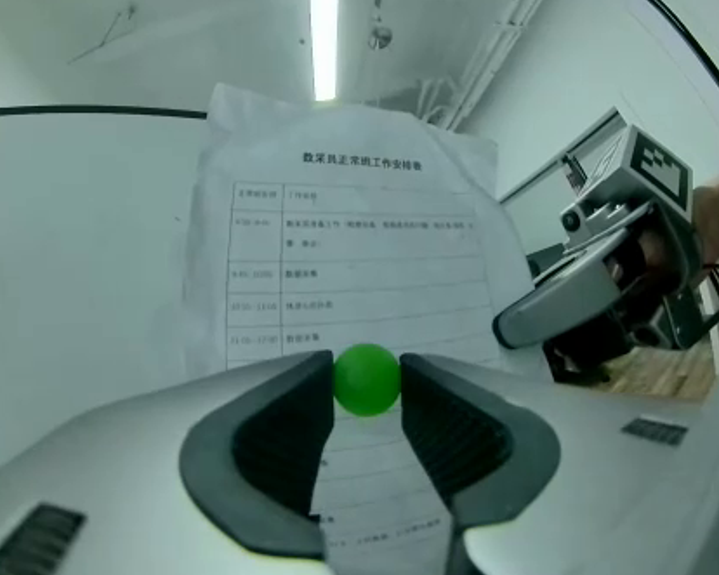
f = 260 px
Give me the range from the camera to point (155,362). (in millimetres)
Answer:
approx. 327 mm
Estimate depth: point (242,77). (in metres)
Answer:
approx. 1.925 m
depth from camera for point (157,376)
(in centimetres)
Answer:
approx. 32.5 cm
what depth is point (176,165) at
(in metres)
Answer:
approx. 0.382 m
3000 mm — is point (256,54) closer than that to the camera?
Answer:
yes
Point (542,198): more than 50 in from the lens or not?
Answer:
yes
